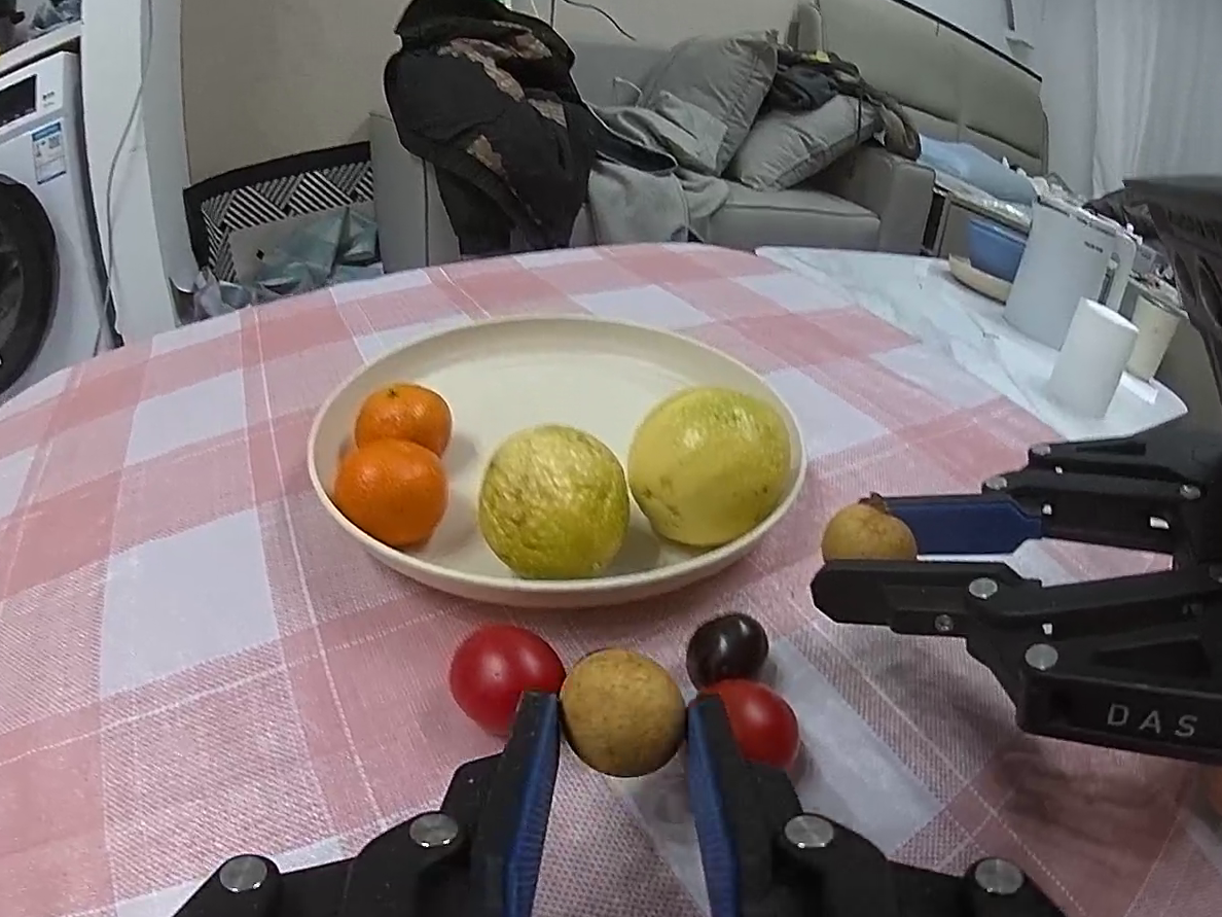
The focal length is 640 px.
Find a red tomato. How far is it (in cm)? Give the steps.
Pixel: (498, 664)
Edge pixels: (460, 708), (542, 639)
Size in pixels = sqrt((542 - 460)^2 + (708 - 639)^2) = 107 px
Physical size: about 2.7 cm
Distance = focal length * physical size / size in pixels = 640 * 2.7 / 107 = 16.1 cm
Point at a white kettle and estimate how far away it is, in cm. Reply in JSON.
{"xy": [1070, 250], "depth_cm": 69.4}
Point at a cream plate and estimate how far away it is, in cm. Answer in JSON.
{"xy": [510, 376], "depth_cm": 29.8}
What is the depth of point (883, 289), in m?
0.857
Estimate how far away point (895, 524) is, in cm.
16.7
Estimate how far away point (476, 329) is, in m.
0.301
